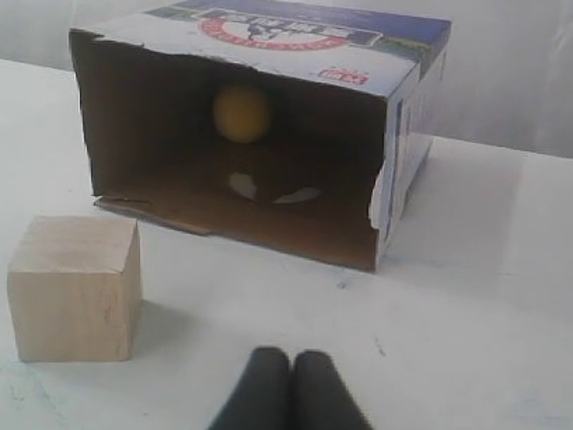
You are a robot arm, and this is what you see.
1. Tell me which of the surface at x=66, y=381 and the surface at x=530, y=49 is more distant from the lens.
1) the surface at x=530, y=49 2) the surface at x=66, y=381
1) the surface at x=530, y=49
2. Depth order question: does the surface at x=327, y=212 come after the surface at x=516, y=174 going away from the camera?
1) No 2) Yes
1) No
3. how far is it the surface at x=413, y=188 to the surface at x=327, y=212
1) 0.11 m 2) 0.02 m 3) 0.23 m 4) 0.05 m
1) 0.11 m
4. What distance separates the surface at x=413, y=188 from the camera?
1) 0.60 m 2) 1.31 m
1) 0.60 m
5. For this photo, is the surface at x=377, y=9 or the surface at x=49, y=255 closer to the camera?
1) the surface at x=49, y=255 2) the surface at x=377, y=9
1) the surface at x=49, y=255
